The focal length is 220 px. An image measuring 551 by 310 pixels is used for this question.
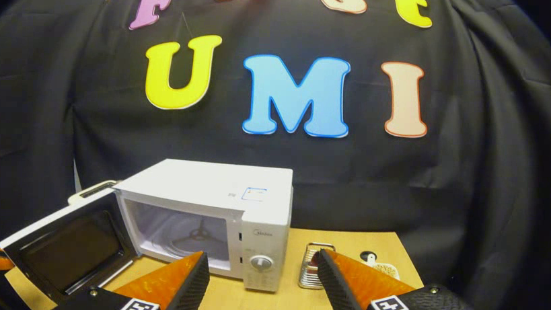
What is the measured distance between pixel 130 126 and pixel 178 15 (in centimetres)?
53.6

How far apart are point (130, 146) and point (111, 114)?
18.6cm

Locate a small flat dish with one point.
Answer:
(381,265)

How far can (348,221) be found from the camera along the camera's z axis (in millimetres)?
684

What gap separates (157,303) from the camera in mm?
64

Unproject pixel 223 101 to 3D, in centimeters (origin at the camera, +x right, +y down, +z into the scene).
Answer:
(-16.9, -20.1, 66.7)

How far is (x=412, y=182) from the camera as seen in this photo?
0.65 m

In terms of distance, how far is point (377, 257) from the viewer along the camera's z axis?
1.694 feet

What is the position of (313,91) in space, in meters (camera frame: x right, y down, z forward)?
(0.122, -0.232, 0.653)

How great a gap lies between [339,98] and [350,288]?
0.65 meters

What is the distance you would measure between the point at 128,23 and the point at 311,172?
104.3 centimetres

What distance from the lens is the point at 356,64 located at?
2.062ft

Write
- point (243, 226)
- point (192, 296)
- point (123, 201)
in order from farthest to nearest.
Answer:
1. point (123, 201)
2. point (243, 226)
3. point (192, 296)

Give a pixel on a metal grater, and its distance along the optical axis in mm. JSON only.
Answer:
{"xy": [310, 266], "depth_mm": 428}

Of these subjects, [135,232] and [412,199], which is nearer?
[135,232]

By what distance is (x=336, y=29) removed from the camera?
0.61 m

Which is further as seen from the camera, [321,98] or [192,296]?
[321,98]

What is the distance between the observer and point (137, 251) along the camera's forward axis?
0.44 meters

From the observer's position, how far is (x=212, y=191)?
44.8cm
